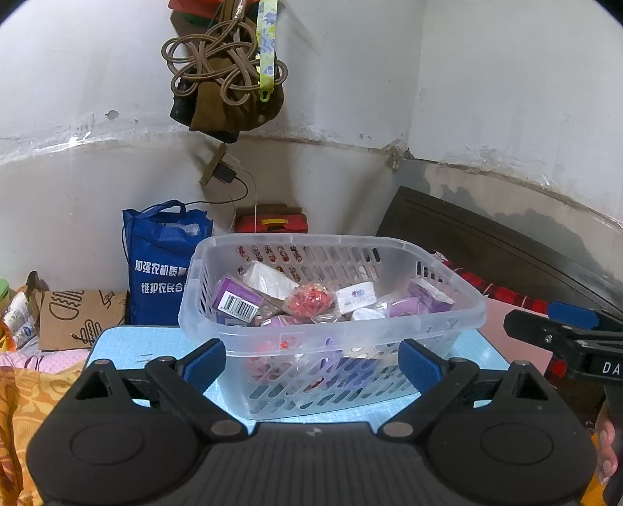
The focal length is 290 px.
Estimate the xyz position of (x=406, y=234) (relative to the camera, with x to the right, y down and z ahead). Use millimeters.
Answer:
(416, -175, 1197)

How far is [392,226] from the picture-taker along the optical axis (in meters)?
1.254

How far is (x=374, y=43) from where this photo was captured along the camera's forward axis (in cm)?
88.4

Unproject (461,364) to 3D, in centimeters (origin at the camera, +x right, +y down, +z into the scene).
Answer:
(5.3, 3.1, 8.9)

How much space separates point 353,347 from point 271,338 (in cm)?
5.9

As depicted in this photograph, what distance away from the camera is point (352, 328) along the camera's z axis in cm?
20.1

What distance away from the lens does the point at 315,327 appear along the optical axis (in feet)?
0.634

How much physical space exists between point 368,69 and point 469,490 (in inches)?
49.77

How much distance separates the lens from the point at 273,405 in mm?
246

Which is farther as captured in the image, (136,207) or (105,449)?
(136,207)

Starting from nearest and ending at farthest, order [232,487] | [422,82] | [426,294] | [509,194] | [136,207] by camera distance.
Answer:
[232,487]
[426,294]
[136,207]
[509,194]
[422,82]

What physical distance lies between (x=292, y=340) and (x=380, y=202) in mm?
1203

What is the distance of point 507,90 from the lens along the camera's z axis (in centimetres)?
74.7

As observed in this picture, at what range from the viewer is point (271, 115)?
0.647 meters

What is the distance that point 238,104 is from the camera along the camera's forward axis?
548 millimetres

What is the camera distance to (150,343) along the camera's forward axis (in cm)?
32.3

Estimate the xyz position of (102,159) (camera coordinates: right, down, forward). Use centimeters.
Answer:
(-58.0, -32.3, 61.2)

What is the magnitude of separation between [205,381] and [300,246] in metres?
0.269

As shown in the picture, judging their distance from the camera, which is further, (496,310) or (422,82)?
(422,82)

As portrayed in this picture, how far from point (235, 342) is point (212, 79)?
0.609 meters

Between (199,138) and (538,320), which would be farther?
(199,138)

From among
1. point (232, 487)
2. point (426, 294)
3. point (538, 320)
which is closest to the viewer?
point (232, 487)

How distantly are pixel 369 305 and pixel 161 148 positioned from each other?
0.743m
